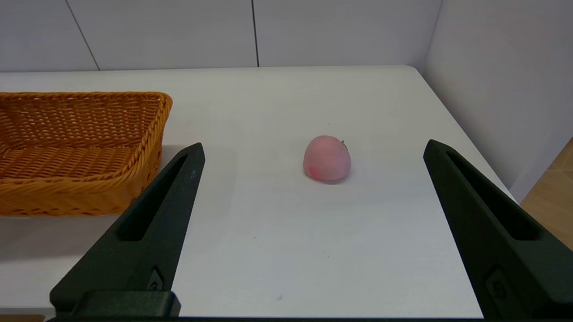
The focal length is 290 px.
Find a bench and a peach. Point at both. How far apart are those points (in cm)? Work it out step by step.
Bench: pixel (277, 250), depth ≈ 32.4 cm
Peach: pixel (327, 158), depth ≈ 37.8 cm
Gap in the image plane ≈ 12.1 cm
Depth gap = 37.8 − 32.4 = 5.4 cm
Total distance = √(gap in the image plane² + depth gap²) = √(12.1² + 5.4²) = 13.3 cm
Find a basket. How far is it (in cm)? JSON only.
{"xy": [76, 147], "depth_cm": 47.5}
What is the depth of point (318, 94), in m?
0.596
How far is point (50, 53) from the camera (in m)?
0.731
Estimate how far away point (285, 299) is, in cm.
28.2
